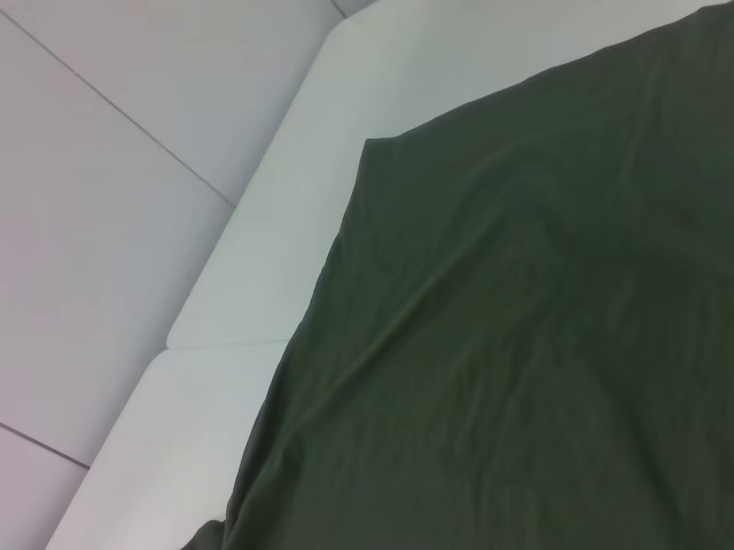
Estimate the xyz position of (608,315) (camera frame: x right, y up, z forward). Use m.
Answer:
(0.143, -0.023, 0.427)

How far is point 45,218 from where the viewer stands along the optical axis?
2.595 feet

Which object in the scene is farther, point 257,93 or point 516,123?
point 257,93

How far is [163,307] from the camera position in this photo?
0.872 metres

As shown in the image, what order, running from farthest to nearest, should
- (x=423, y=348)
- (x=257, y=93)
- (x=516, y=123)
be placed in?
(x=257, y=93) → (x=516, y=123) → (x=423, y=348)

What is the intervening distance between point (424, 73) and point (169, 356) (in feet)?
1.434

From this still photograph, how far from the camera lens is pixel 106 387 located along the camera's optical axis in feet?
2.690

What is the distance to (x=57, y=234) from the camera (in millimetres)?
797

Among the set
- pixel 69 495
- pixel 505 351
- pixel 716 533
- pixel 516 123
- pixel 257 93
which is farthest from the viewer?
pixel 257 93

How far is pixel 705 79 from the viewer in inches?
19.32

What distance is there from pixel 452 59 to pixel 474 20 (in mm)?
59

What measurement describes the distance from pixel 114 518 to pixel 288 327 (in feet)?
0.827

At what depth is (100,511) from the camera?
0.705 metres

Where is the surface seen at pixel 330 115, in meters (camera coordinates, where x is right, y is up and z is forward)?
(-0.056, 0.210, 0.900)

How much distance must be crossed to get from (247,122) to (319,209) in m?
0.277

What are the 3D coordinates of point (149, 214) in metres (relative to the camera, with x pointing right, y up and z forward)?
(-0.280, 0.078, 0.873)

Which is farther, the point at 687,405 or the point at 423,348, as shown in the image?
the point at 423,348

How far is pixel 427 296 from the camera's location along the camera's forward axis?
1.805 feet

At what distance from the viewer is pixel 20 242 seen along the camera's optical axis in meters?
0.770

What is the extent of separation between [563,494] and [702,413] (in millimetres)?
83

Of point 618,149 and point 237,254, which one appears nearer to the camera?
point 618,149

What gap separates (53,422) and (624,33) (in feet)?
2.295

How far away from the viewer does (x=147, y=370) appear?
0.824m
